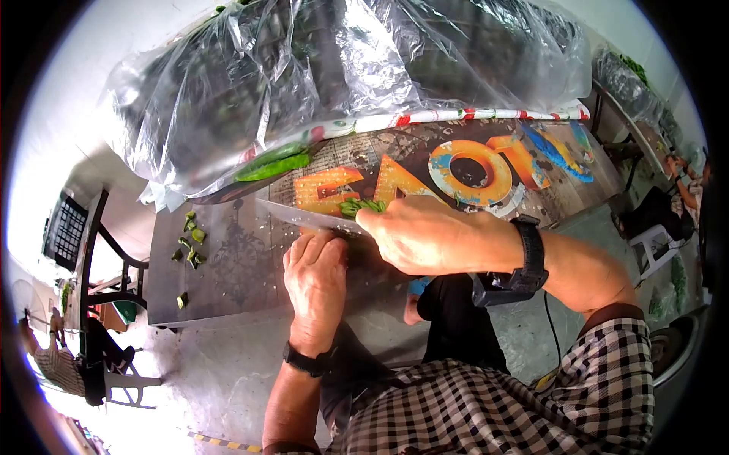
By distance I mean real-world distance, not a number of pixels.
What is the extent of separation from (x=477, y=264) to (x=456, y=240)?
26 mm

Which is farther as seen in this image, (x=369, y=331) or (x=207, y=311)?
(x=369, y=331)

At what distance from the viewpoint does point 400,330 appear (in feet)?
3.05

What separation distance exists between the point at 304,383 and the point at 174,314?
270mm

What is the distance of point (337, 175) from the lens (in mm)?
371

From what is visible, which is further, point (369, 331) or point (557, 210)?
point (369, 331)

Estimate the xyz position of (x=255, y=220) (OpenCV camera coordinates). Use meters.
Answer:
(-0.176, -0.023, 0.354)

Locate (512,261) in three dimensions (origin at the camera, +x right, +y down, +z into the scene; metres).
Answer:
(0.117, 0.021, 0.156)

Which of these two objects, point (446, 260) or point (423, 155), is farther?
point (423, 155)

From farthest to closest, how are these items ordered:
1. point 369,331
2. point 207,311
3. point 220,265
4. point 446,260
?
point 369,331
point 220,265
point 207,311
point 446,260

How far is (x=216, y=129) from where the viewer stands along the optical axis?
37.7cm

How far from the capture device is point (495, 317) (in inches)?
35.36

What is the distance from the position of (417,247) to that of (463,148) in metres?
0.28

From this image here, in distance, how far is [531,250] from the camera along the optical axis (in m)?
0.15

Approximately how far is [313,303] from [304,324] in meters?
0.03

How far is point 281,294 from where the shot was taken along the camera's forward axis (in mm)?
302

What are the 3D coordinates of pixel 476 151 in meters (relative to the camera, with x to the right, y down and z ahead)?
(0.204, -0.149, 0.366)

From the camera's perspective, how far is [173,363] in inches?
35.56

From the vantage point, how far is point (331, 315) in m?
0.25

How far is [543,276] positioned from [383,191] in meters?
0.25

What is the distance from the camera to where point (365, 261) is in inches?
11.93

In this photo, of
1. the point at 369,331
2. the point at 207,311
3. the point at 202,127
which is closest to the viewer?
the point at 207,311

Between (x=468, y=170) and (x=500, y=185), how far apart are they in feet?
0.20
